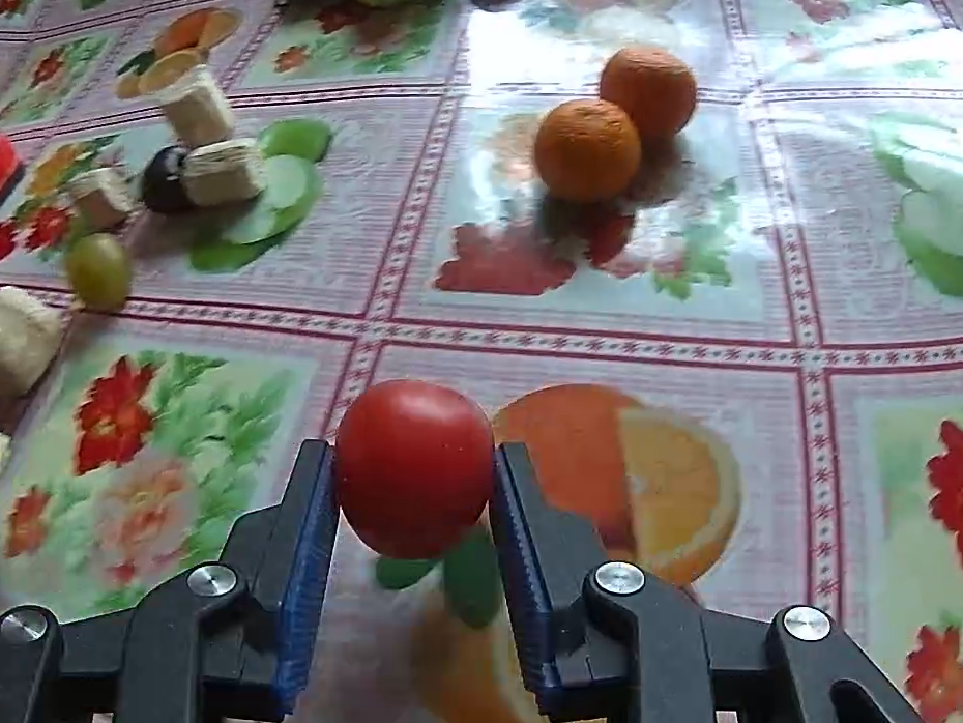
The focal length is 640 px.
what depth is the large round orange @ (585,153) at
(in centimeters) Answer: 18.3
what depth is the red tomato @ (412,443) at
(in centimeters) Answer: 10.7
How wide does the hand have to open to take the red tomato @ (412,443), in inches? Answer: 1.1
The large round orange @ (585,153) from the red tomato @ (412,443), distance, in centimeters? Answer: 11.4
